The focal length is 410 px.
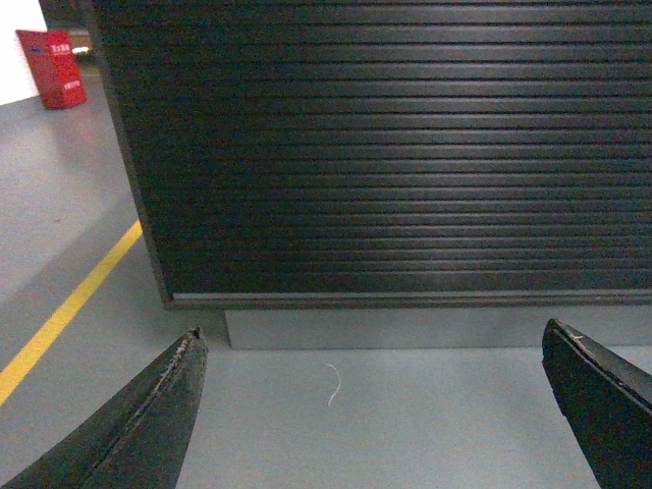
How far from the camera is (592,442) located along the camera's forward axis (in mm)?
83

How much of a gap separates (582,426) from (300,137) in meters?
0.573

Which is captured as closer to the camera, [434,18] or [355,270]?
[434,18]

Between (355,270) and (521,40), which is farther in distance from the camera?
(355,270)

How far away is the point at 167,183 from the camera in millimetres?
642

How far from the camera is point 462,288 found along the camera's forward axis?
749 millimetres

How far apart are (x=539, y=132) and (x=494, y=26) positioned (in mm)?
163

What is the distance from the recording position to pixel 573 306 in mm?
771

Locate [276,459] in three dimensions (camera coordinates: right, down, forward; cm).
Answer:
(-9.7, 34.0, 66.5)

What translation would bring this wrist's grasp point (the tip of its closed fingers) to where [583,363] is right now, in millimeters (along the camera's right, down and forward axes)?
(42, 0, -17)

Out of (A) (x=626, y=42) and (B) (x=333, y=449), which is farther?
(B) (x=333, y=449)

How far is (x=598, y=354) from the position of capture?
0.270 feet

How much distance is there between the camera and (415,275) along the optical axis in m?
0.731

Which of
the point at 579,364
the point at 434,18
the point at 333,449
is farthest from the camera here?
the point at 333,449

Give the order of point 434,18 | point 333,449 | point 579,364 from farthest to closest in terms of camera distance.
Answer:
point 333,449
point 434,18
point 579,364

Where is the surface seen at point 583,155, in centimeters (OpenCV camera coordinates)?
(37.0, -14.5, 61.1)

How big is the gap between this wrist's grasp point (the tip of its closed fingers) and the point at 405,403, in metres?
0.722

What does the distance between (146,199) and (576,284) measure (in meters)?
0.753

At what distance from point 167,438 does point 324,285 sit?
66.1cm

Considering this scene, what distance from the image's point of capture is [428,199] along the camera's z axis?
0.650 m

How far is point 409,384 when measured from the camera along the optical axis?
80.1 cm

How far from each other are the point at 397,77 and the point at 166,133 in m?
0.346

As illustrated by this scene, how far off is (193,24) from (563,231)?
2.101 feet

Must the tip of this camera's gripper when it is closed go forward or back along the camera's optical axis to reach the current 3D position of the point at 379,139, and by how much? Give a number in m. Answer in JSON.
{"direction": "forward", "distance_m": 0.509}

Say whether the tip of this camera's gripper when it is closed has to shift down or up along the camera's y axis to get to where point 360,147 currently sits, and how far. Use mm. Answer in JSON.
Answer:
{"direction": "up", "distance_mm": 180}

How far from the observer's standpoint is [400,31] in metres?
0.543

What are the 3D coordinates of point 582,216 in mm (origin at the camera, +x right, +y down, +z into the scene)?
(400, -58, 662)
